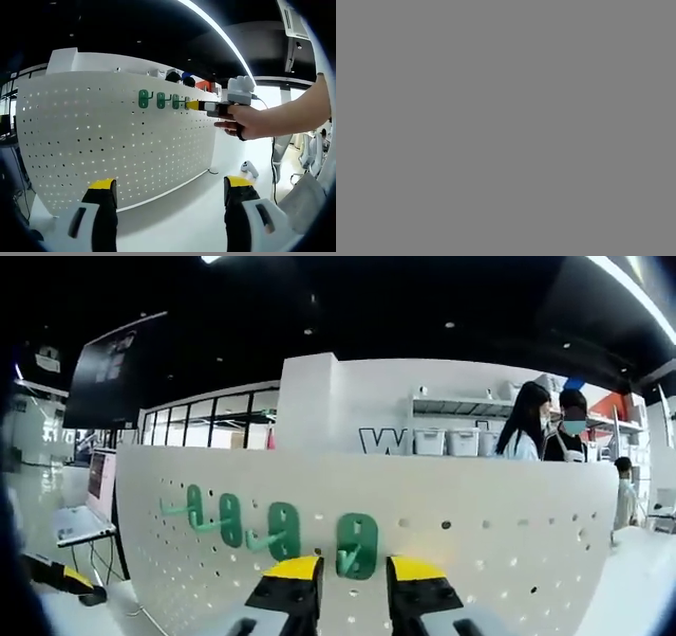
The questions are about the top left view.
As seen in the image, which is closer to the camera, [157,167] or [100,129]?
[100,129]

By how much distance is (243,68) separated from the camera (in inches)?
121.17

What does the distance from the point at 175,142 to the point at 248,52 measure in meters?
3.641

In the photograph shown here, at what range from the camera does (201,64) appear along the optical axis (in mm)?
3142

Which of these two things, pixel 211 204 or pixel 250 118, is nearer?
pixel 250 118

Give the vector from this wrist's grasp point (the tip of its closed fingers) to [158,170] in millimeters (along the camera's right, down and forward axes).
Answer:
(-30, 78, 192)

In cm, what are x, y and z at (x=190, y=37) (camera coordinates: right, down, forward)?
(49.6, -215.9, 195.9)

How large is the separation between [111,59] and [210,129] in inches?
111.57

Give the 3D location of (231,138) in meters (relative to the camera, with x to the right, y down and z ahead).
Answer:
(0.745, 0.128, 1.178)

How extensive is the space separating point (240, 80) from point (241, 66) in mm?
4276

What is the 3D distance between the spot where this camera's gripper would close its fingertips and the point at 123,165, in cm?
16.6

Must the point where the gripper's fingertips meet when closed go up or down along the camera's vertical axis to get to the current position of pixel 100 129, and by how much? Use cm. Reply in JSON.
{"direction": "up", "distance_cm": 4.7}

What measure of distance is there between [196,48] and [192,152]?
122.08 inches

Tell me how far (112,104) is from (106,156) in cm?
11.6

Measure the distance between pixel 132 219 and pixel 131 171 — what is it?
15.0 cm

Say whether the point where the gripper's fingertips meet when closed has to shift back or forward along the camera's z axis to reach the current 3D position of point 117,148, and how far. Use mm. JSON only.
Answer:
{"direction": "forward", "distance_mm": 106}

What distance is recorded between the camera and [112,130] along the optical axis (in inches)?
8.57

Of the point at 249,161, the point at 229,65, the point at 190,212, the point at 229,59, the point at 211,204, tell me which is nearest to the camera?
the point at 190,212

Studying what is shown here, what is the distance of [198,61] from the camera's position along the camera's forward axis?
3.023 m

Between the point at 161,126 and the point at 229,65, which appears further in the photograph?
the point at 229,65

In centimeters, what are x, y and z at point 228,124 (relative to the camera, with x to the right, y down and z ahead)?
(16.6, -1.1, 28.1)

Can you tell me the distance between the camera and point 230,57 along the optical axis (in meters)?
2.605

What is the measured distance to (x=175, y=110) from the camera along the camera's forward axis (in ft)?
1.058

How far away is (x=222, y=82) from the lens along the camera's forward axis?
4.543 m

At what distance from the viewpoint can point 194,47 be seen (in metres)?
2.379

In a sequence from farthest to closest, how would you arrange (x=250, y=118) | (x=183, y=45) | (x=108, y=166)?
(x=183, y=45)
(x=108, y=166)
(x=250, y=118)

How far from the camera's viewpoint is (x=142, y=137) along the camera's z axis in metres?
0.268
